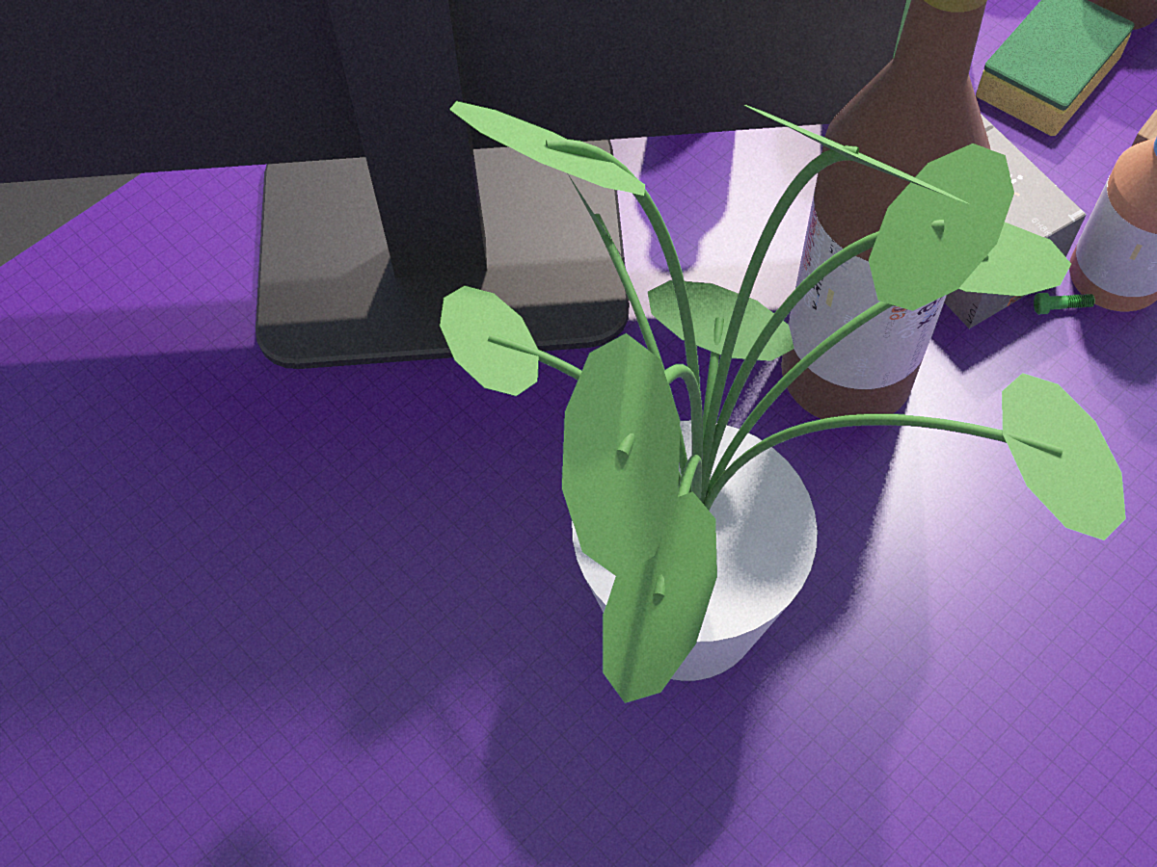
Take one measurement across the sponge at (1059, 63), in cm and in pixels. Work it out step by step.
Actual size ≈ 6.2 cm
Opposite edges: (1016, 28), (1091, 90)
Apparent size = √((1091 − 1016)² + (90 − 28)²) = 97 px
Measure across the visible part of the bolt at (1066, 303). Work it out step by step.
Actual size ≈ 3.6 cm
Opposite edges: (1034, 303), (1093, 303)
Apparent size = 1093 − 1034 = 59 px
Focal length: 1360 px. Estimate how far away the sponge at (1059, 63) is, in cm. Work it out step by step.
Depth = focal length × actual size ÷ apparent size = 1360 × 6.2 ÷ 97 = 86.9 cm
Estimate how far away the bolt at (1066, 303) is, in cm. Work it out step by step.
Depth = focal length × actual size ÷ apparent size = 1360 × 3.6 ÷ 59 = 83.0 cm
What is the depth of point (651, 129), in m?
0.75
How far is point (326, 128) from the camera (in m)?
0.73
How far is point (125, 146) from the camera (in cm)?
73.3
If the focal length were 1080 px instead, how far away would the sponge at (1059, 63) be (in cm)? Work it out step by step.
Depth = focal length × actual size ÷ apparent size = 1080 × 6.2 ÷ 97 = 69.0 cm
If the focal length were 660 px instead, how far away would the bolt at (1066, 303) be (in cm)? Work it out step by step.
Depth = focal length × actual size ÷ apparent size = 660 × 3.6 ÷ 59 = 40.3 cm
